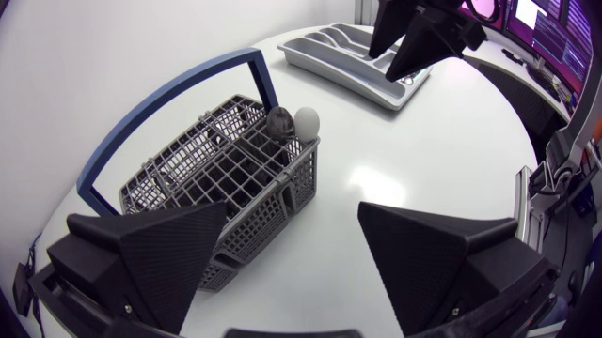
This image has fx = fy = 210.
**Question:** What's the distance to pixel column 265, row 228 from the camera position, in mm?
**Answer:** 234 mm

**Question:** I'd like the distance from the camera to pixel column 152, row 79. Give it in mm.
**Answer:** 487 mm

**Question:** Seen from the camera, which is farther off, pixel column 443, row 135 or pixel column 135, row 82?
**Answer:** pixel column 135, row 82

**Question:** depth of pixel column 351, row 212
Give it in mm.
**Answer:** 289 mm

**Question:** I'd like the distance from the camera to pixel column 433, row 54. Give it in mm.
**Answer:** 148 mm

